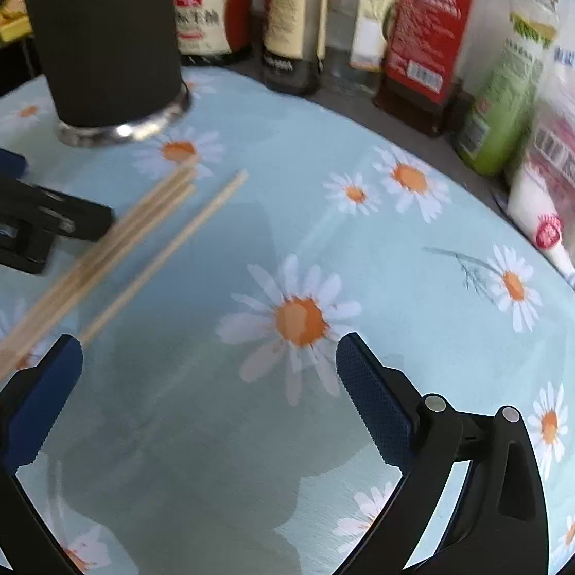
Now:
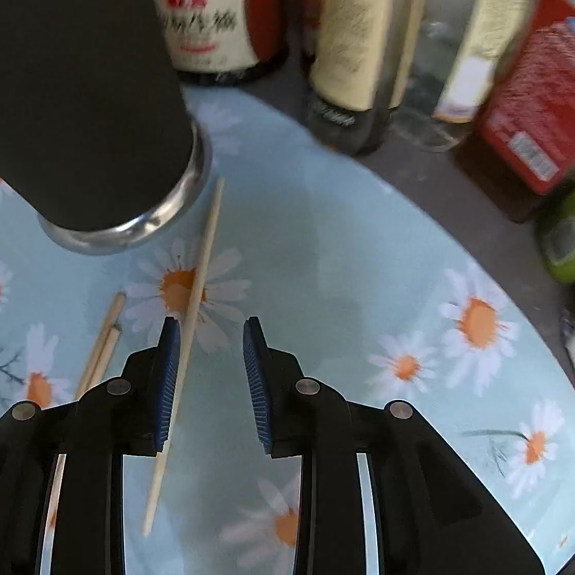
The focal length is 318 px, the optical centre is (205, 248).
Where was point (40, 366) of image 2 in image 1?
hidden
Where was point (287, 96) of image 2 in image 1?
[251, 71]
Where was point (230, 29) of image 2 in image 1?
[214, 24]
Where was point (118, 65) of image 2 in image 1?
[160, 4]
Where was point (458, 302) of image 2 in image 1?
[388, 164]
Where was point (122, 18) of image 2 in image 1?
out of view
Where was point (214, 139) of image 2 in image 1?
[198, 87]
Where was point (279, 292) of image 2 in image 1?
[249, 150]
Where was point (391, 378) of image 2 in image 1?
[345, 197]
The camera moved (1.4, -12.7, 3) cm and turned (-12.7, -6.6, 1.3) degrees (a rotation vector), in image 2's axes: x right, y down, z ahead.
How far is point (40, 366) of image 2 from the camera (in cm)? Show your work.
Match in image 1: hidden, so can't triangulate
Depth ≈ 14.8 cm
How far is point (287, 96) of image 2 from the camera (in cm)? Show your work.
Match in image 1: (251, 71)
Lens distortion: too large to triangulate
Depth ≈ 19.2 cm
